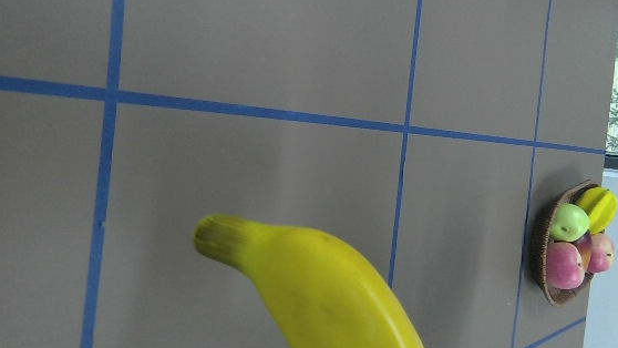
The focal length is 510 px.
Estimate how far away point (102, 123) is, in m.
0.403
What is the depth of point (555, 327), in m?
1.093
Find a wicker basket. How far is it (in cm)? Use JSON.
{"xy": [557, 297], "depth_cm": 98.8}
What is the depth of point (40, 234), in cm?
37.9
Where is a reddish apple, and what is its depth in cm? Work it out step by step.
Position in the image: (564, 262)
Endpoints: (565, 243), (565, 288)
Span in pixels = 288 - 243 = 45 px
Real span: about 8.0 cm
Depth = focal length * real span / span in pixels = 510 * 8.0 / 45 = 90.7 cm
